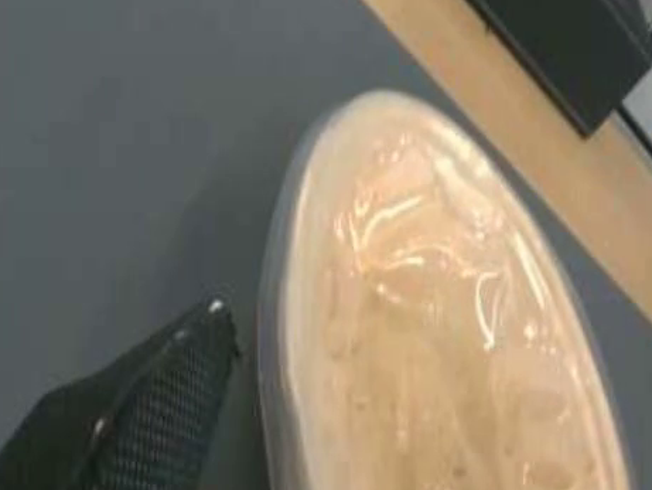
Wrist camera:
How much distance separates the camera from the point at x=613, y=40? 58.6 cm.
How far away does the point at x=466, y=3 sit from the point where this was shot? 60.0 cm.
Estimate the camera's range to the point at x=491, y=364. 27.7 cm.
Can you tell how far the point at x=12, y=9 is from the camera? 26.4 cm.
How far away does the point at x=334, y=320 sit from the point where this was shot? 22.8 cm.
